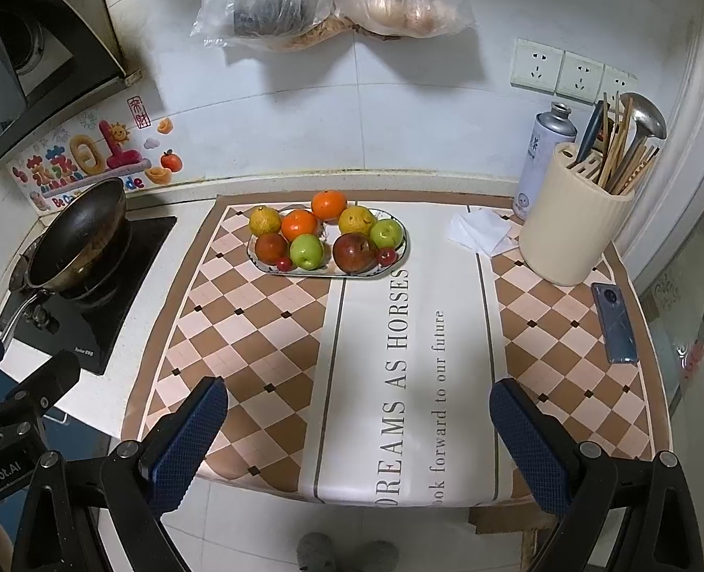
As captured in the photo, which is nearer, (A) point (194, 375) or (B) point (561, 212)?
(B) point (561, 212)

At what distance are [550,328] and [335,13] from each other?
23.00 inches

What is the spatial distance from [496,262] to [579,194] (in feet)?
0.67

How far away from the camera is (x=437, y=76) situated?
453 mm

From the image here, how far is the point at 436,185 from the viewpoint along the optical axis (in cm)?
63.8

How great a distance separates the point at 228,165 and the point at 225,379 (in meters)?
0.47

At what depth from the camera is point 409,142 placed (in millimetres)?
574

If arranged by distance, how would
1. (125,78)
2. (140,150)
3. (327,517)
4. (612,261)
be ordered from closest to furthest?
1. (125,78)
2. (612,261)
3. (140,150)
4. (327,517)

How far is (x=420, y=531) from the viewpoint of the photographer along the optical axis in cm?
87.0

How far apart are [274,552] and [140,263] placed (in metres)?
1.05

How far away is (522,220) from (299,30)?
1.761ft

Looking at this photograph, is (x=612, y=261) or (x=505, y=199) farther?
(x=505, y=199)

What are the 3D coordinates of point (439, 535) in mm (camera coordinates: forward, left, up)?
(852, -303, -870)

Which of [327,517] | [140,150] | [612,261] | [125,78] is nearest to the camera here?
[125,78]

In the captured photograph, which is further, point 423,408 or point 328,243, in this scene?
point 328,243

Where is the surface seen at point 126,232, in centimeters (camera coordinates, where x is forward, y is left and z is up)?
(58.3, 49.7, 11.8)

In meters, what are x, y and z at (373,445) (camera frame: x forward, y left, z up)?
(0.376, -0.027, -0.203)

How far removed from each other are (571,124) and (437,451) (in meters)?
0.56

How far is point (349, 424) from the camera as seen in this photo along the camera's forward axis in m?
0.40

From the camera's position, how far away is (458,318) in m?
0.47

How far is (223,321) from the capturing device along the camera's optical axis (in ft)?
1.66

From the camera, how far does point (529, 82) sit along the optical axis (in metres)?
0.42

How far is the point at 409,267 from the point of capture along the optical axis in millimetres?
539
